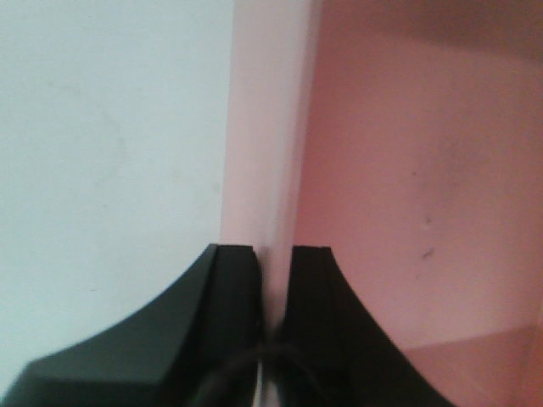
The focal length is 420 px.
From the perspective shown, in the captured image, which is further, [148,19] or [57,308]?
[57,308]

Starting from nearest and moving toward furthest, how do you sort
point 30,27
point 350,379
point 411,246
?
point 350,379 → point 30,27 → point 411,246

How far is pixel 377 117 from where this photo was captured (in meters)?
0.220

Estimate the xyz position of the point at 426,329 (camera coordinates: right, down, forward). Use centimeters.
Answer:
(9.5, 8.4, 24.5)

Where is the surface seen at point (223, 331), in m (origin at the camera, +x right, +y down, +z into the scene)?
(-0.007, 0.028, 0.079)

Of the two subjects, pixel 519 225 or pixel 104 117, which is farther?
pixel 519 225

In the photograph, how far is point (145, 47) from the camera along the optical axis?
0.717 feet

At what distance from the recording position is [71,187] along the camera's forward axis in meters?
0.228

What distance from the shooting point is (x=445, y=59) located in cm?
21.9

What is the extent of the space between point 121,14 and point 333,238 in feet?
0.524

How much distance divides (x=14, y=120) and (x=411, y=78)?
0.204 m

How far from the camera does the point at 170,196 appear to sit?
241 millimetres

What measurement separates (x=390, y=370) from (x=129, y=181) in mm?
194

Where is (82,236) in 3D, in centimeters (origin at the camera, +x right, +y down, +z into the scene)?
(-10.1, 2.8, 23.5)

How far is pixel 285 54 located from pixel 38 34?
0.407 feet

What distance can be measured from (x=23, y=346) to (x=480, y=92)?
289 mm

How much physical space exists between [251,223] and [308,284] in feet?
0.232

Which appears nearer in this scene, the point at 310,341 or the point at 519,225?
the point at 310,341

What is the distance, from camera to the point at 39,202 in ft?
0.741

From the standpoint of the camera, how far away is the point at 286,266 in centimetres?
9.9

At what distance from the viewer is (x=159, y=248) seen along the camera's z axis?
0.246m

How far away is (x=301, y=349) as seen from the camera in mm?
72

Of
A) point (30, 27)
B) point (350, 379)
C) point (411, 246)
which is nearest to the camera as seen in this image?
point (350, 379)
